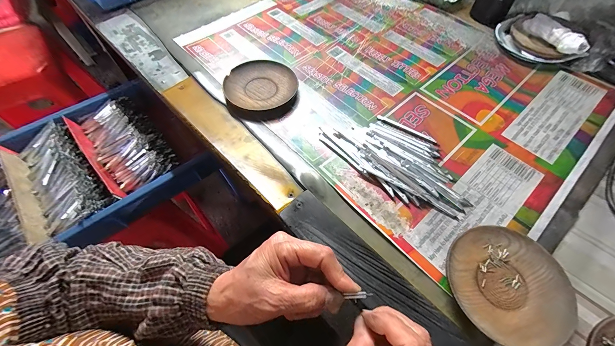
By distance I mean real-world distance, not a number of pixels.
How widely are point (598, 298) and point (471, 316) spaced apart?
5.48 inches

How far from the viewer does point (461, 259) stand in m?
0.281

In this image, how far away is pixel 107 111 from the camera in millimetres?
531

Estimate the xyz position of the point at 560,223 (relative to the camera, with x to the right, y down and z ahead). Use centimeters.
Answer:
(29.8, 6.0, 31.0)

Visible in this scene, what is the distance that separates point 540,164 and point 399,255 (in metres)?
0.243

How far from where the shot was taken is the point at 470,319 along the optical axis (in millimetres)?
248

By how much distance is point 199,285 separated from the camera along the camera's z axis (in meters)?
0.227

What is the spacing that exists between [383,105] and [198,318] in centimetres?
36.6

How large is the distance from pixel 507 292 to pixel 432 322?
0.089 meters

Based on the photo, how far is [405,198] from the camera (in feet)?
1.067

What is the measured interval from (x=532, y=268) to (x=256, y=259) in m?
0.287

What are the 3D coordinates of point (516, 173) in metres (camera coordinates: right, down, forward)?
(0.276, 0.000, 0.348)

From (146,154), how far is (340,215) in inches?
14.79

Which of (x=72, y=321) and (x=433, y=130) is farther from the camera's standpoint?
(x=433, y=130)

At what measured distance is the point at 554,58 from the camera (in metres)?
0.450

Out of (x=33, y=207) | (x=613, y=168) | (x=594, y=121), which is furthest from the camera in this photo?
(x=33, y=207)

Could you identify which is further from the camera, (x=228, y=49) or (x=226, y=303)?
(x=228, y=49)

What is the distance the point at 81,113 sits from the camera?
542 millimetres

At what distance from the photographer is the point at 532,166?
1.160 ft

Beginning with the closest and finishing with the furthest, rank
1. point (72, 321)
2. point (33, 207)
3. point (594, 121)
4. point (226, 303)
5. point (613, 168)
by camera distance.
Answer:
point (226, 303) < point (72, 321) < point (613, 168) < point (594, 121) < point (33, 207)

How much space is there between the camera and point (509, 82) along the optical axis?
0.439 metres

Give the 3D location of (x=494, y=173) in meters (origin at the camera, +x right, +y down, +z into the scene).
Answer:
(0.246, 0.000, 0.348)

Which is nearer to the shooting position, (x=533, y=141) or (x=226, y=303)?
(x=226, y=303)
